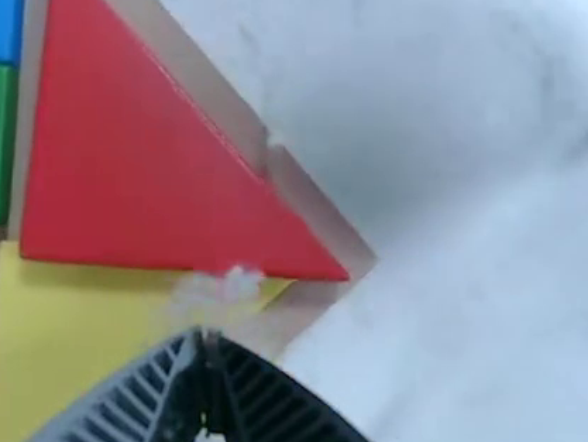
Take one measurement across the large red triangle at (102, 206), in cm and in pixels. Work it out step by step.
Physical span ~ 4.6 cm
Edges: (45, 258), (204, 115)
Span in pixels = sqrt((204 - 45)**2 + (258 - 115)**2) = 214 px
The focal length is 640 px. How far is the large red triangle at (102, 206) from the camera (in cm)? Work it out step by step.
Depth = focal length * physical span / span in pixels = 640 * 4.6 / 214 = 13.8 cm
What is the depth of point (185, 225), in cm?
13.7
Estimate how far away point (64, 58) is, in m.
0.14
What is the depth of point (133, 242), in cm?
13.6
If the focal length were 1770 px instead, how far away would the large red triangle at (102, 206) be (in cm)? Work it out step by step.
Depth = focal length * physical span / span in pixels = 1770 * 4.6 / 214 = 38.0 cm
